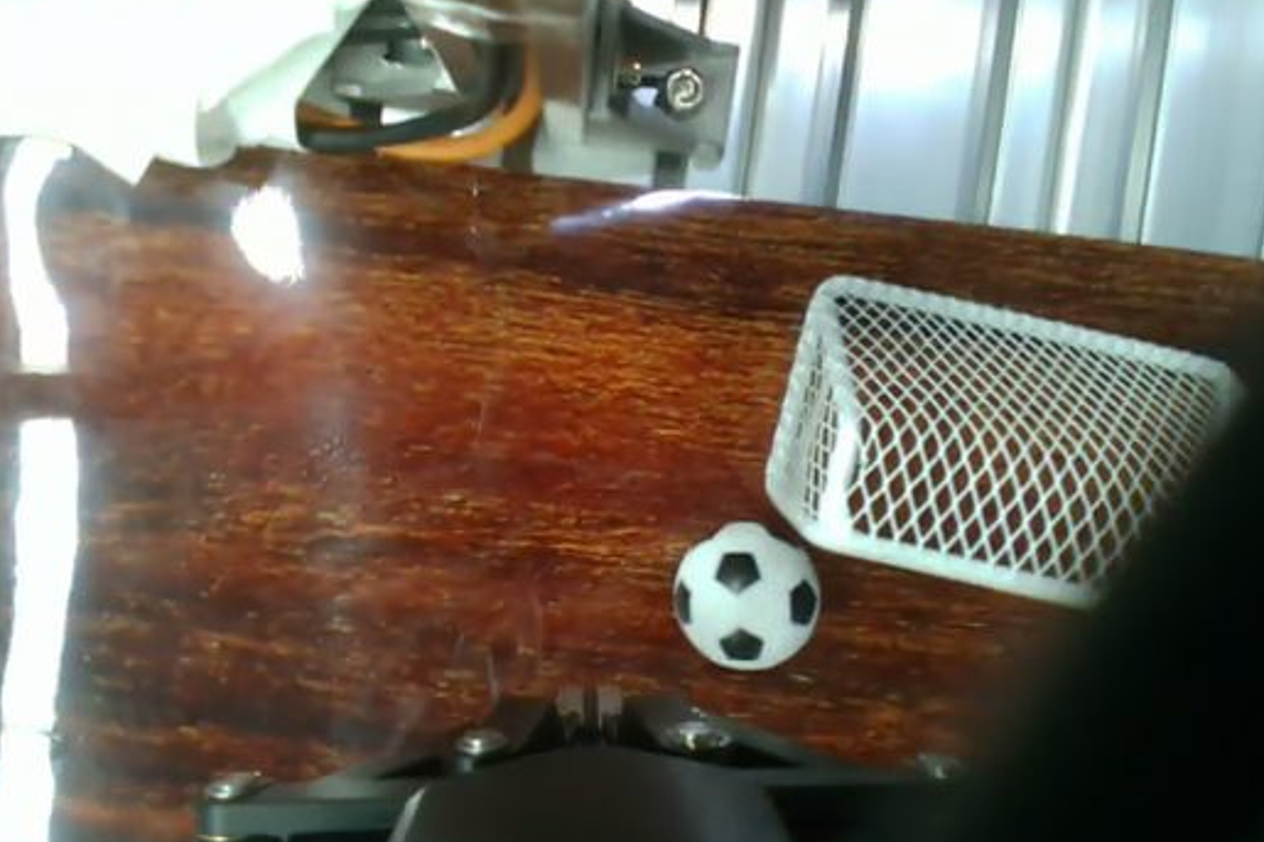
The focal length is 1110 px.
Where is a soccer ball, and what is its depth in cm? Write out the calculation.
Position in the image: (744, 587)
Edge pixels: (695, 546), (799, 650)
Span in the image = sqrt((799 - 695)^2 + (650 - 546)^2) = 147 px
Actual span ≈ 3.4 cm
Depth = focal length * actual span / span in the image = 1110 * 3.4 / 147 = 25.7 cm
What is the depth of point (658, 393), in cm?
28.9
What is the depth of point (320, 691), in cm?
29.2
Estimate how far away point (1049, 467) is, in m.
0.288
